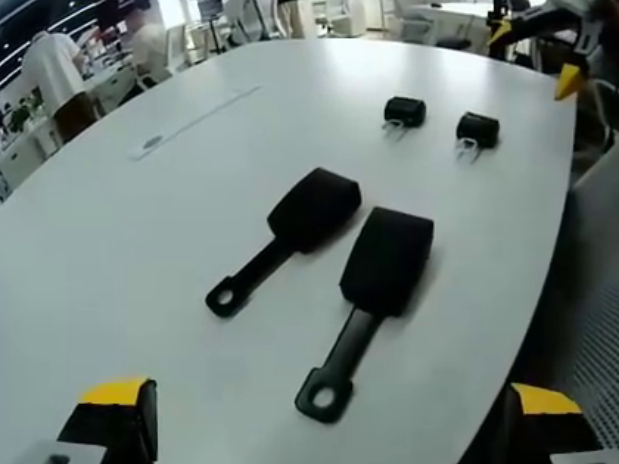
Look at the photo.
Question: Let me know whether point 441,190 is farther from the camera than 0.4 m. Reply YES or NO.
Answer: NO

